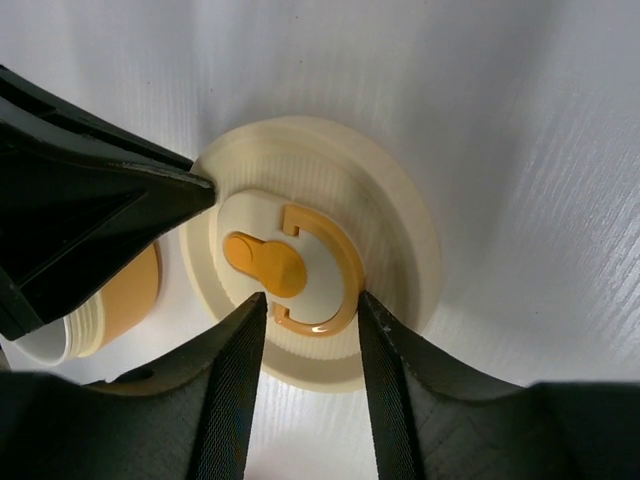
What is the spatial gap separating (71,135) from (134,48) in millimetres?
96

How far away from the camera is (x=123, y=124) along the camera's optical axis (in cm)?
20.1

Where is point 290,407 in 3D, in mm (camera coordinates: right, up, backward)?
(-16, -89, -213)

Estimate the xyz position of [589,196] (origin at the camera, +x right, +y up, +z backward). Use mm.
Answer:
(78, 14, -112)

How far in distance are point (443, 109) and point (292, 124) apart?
4.9 centimetres

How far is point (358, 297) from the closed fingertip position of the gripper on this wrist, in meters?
0.020

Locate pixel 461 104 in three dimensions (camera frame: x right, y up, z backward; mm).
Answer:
(44, 43, -120)

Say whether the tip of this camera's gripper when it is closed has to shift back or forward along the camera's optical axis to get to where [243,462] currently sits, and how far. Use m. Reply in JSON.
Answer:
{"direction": "back", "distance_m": 0.050}

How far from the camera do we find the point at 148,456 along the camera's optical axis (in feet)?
0.164

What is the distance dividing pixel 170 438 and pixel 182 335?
200 mm

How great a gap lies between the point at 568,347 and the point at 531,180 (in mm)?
58

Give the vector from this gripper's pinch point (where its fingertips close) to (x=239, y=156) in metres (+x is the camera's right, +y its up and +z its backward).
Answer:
(-0.027, 0.053, -0.001)

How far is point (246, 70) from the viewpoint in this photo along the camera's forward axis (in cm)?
15.3

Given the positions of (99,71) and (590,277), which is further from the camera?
(99,71)

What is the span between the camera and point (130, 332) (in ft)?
0.896

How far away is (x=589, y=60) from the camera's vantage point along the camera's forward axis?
0.332 feet

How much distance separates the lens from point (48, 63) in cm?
21.4

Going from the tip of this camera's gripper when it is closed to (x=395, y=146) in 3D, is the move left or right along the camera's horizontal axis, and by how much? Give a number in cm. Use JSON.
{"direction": "right", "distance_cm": 3.0}

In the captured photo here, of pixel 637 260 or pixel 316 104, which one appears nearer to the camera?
pixel 637 260

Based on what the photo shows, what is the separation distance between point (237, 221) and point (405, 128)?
0.074m

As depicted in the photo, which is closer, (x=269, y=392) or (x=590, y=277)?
(x=590, y=277)

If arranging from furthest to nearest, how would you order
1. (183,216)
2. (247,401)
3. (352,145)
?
1. (183,216)
2. (352,145)
3. (247,401)

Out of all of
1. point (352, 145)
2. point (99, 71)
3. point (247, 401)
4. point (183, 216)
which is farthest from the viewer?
point (99, 71)

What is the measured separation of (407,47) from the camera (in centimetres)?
12.2

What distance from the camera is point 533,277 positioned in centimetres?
12.7

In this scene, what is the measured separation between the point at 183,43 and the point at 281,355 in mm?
142

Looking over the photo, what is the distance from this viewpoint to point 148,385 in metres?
0.063
